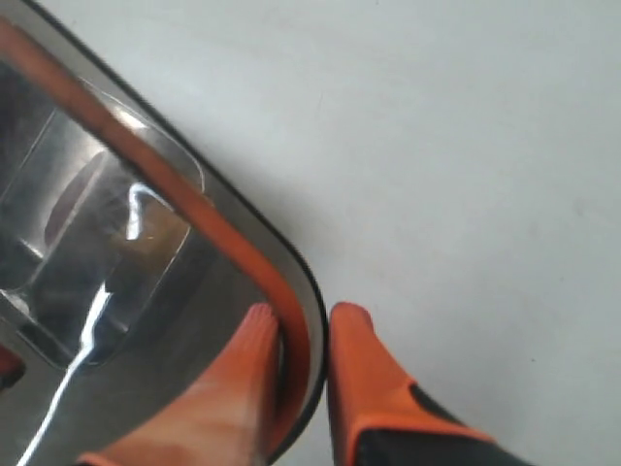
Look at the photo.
- Looking at this photo, what's the depth of point x=509, y=185?
(a) 27.5 centimetres (b) 15.3 centimetres
- a
- Looking at this photo, what's the depth of point x=524, y=422?
(a) 42.4 centimetres (b) 71.8 centimetres (c) 25.0 centimetres
- c
- Looking at this photo, what's the depth of point x=606, y=25?
(a) 41.1 centimetres (b) 27.5 centimetres
- b
- Looking at this photo, what's the depth of point x=558, y=395?
(a) 12.1 centimetres (b) 24.8 centimetres
- b
- Looking at this photo, what's the depth of point x=374, y=73?
(a) 31.6 centimetres (b) 3.3 centimetres (c) 14.8 centimetres (d) 6.9 centimetres
- a
- Looking at this photo, what's the depth of point x=447, y=293?
(a) 27.5 centimetres (b) 71.8 centimetres (c) 44.4 centimetres
- a
- Depth estimate for point x=547, y=345, please.
(a) 7.1 centimetres (b) 13.4 centimetres (c) 25.4 centimetres
- c
